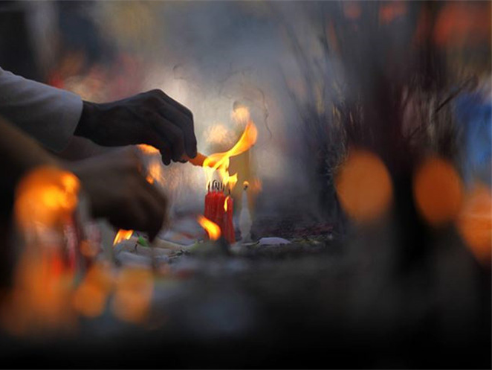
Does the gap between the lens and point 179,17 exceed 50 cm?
Yes

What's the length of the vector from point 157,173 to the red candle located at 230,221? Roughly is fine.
The actual distance between point 157,173 and the red candle located at 230,221 is close to 10 cm.

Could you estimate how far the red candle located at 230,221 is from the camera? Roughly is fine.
From the lens, the red candle located at 230,221 is about 93 cm away.

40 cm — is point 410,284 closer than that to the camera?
No

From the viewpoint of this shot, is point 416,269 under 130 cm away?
Yes

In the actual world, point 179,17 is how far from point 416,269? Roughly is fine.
The estimated distance from point 416,269 to point 179,17 is 35 cm.

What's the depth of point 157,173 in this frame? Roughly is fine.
The camera sees point 157,173 at a depth of 89 cm.

